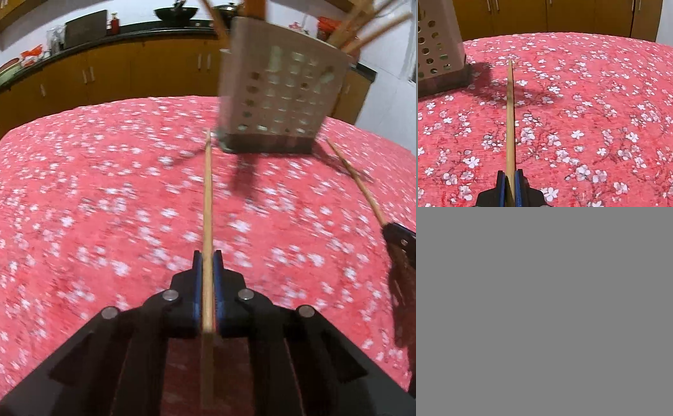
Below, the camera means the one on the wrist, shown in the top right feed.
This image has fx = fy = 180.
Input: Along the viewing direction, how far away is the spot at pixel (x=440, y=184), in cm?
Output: The spot at pixel (x=440, y=184) sits about 11 cm away.
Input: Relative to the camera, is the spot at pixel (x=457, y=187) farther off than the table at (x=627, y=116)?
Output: no
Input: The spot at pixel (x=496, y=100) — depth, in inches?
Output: The spot at pixel (x=496, y=100) sits about 7 in away.
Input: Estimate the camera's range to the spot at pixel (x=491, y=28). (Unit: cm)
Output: It's 123 cm away.
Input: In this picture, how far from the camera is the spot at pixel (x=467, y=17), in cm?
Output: I'd say 112 cm.
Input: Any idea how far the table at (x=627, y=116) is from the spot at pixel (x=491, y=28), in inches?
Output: Roughly 51 in.
